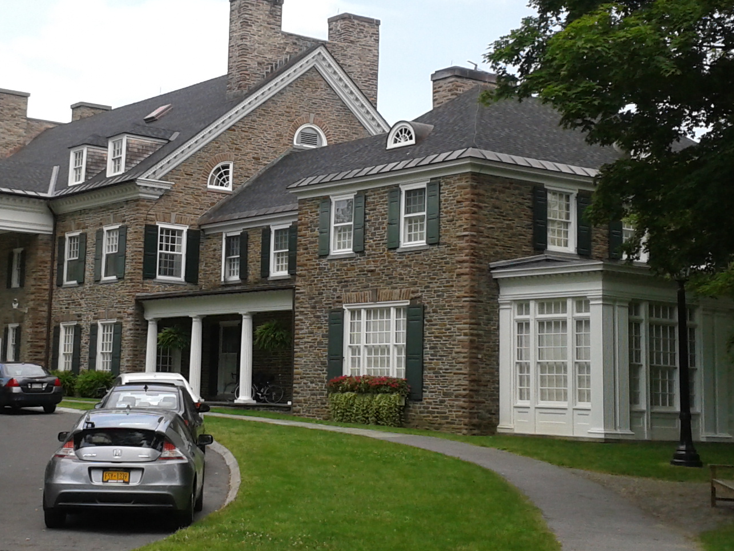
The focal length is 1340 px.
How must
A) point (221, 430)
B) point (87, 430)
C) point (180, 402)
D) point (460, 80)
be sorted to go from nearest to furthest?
point (87, 430)
point (180, 402)
point (221, 430)
point (460, 80)

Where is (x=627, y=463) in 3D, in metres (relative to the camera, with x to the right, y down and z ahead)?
(4.45, 3.22, 23.74)

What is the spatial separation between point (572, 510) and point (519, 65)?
5717mm

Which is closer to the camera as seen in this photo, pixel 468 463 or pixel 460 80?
pixel 468 463

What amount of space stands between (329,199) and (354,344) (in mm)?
3828

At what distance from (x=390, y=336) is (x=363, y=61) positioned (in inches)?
679

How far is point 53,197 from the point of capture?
46060 mm

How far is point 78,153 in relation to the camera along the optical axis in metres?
46.4

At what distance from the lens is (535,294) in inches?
1179

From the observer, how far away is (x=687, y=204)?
15653 millimetres

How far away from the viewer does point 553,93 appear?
1511 cm

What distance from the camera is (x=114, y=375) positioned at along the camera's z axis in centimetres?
4124

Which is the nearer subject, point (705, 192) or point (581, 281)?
point (705, 192)

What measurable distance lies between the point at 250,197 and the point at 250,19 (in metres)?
7.29

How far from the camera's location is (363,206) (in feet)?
109

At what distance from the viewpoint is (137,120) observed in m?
51.0

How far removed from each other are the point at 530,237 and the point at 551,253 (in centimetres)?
75

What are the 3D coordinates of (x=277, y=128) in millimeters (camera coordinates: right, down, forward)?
(-3026, -4946, 44985)

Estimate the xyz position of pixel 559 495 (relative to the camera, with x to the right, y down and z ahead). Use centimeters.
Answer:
(257, 295, 1851)

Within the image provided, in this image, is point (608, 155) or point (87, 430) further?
point (608, 155)

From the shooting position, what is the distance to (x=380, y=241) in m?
32.8

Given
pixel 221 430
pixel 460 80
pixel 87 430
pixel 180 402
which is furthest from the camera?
pixel 460 80

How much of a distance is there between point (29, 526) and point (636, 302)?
17.9 meters
